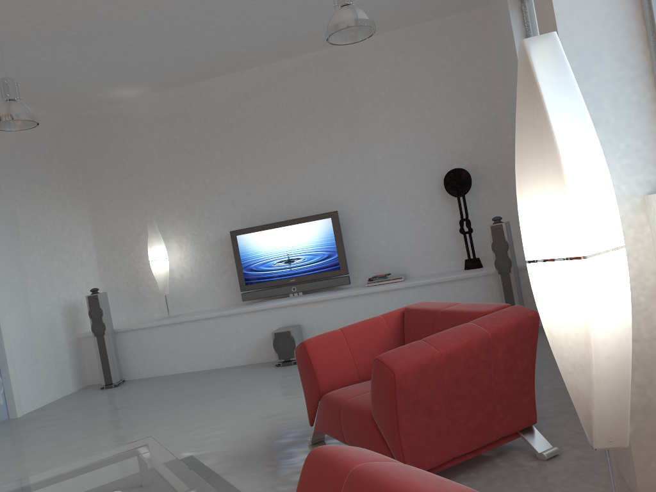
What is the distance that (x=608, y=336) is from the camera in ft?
5.93

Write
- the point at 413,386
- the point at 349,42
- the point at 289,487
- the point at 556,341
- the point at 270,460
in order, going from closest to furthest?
the point at 556,341
the point at 413,386
the point at 289,487
the point at 270,460
the point at 349,42

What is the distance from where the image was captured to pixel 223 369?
6.51 meters

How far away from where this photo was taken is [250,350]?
655cm

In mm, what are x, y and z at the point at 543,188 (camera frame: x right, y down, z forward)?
(697, -188, 1838)

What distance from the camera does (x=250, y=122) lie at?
277 inches

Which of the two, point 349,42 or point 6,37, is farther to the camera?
point 6,37

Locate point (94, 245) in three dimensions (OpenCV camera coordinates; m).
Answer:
(-3.14, 0.00, 7.65)

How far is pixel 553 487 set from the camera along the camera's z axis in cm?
250

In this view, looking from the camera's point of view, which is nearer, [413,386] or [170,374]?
[413,386]

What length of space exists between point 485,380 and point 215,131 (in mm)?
5336

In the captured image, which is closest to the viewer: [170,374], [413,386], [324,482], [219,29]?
[324,482]

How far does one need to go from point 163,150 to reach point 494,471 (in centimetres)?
591

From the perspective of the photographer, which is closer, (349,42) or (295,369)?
(349,42)

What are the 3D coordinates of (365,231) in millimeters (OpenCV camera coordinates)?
(447, -172, 6776)

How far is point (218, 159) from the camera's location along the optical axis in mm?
7168

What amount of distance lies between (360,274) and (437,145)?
5.75 ft

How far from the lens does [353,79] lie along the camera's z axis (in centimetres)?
671

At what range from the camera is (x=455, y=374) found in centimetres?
266

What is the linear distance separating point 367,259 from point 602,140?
4672 millimetres

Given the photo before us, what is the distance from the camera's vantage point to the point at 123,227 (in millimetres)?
7526

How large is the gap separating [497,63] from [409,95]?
1.02 metres

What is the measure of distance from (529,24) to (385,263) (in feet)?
9.95
